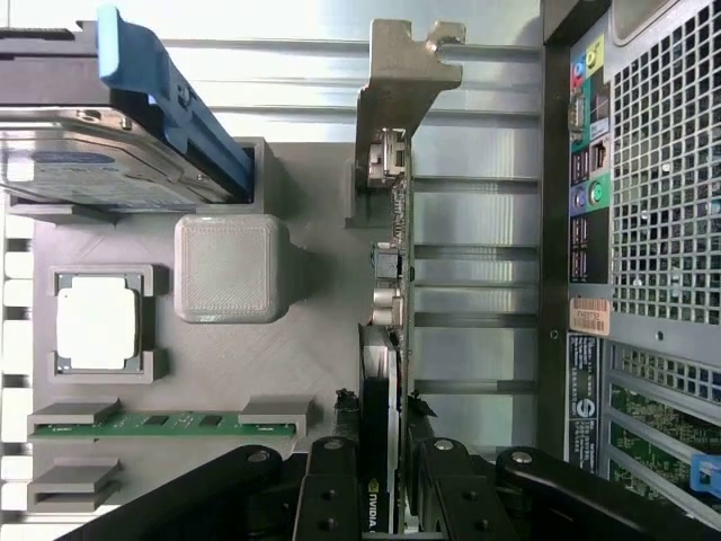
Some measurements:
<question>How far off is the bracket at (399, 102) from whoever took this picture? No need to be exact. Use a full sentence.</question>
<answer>Looking through the camera, the bracket at (399, 102) is about 0.12 m away.</answer>
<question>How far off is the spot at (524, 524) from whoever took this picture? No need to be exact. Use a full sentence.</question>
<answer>Looking through the camera, the spot at (524, 524) is about 0.09 m away.</answer>
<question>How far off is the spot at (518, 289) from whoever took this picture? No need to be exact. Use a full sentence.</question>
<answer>Looking through the camera, the spot at (518, 289) is about 0.26 m away.</answer>
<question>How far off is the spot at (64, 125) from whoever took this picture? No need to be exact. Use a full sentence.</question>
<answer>Looking through the camera, the spot at (64, 125) is about 0.11 m away.</answer>
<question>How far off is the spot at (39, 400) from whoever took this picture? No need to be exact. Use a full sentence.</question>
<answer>Looking through the camera, the spot at (39, 400) is about 0.25 m away.</answer>
